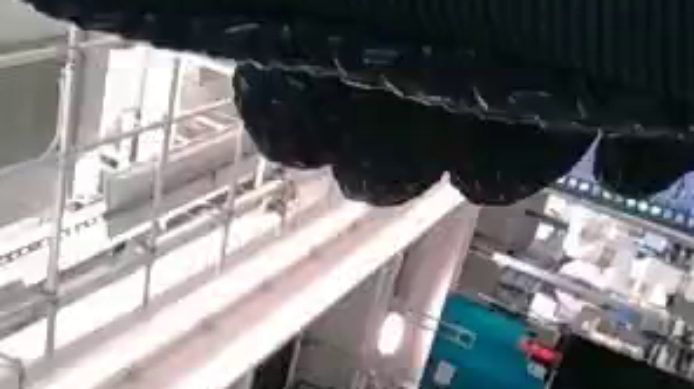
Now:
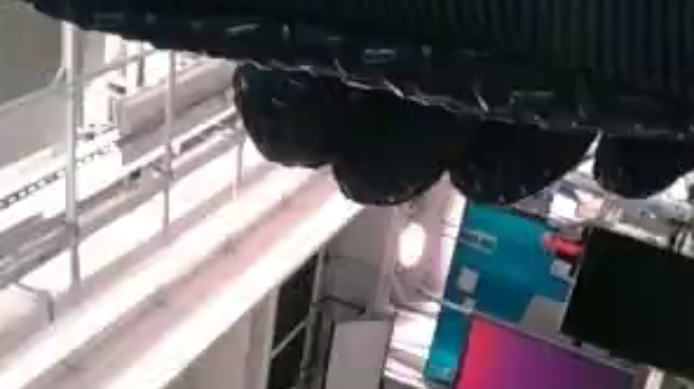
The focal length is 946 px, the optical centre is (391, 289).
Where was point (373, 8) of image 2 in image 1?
on the gripper
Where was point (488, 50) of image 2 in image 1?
on the gripper
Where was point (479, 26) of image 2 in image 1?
on the gripper
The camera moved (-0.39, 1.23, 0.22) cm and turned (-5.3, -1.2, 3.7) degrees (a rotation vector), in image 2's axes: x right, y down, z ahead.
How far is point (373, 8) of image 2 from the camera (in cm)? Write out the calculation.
Match in image 1: it moves with the camera, so can't triangulate
Estimated depth: about 6.9 cm
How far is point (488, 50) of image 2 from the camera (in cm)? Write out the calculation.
Match in image 1: it moves with the camera, so can't triangulate
Estimated depth: about 6.8 cm
